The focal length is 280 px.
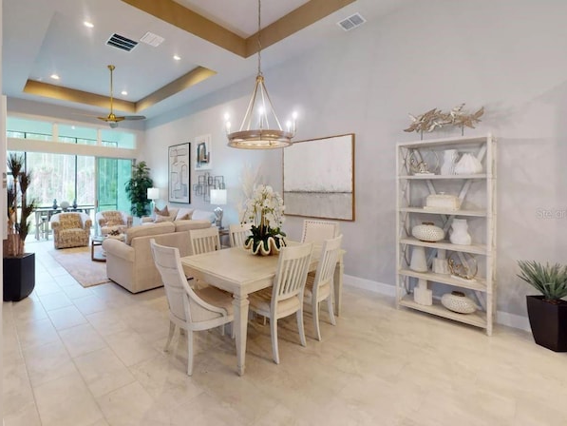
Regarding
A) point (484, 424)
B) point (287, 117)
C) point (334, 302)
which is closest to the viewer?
point (484, 424)

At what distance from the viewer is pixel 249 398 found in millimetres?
1934

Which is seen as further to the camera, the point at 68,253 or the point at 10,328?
the point at 68,253

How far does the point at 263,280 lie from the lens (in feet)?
7.48

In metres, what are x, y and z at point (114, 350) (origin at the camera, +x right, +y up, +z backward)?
(-1.50, -1.22, -2.52)

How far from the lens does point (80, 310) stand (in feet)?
11.0

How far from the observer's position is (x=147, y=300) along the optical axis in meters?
3.66

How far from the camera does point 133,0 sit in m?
3.36

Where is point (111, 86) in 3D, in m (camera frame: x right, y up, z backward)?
(-3.93, 2.90, -6.50)

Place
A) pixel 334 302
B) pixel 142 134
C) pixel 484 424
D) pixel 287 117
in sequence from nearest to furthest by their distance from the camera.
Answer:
pixel 484 424, pixel 334 302, pixel 287 117, pixel 142 134

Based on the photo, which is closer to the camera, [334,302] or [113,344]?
[113,344]

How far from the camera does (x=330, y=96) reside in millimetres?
4370

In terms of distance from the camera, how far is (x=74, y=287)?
409 centimetres

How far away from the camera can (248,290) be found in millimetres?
2180

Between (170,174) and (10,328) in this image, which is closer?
(10,328)

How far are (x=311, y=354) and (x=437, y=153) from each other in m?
2.67

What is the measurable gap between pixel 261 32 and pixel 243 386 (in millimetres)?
4726

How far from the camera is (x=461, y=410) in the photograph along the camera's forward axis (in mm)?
1830

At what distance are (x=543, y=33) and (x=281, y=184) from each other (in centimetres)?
373

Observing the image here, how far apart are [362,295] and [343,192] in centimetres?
149

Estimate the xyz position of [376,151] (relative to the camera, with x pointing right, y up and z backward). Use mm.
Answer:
(1283, 843, -3912)

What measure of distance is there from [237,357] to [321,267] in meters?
1.02

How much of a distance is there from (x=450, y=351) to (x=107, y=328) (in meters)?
3.31
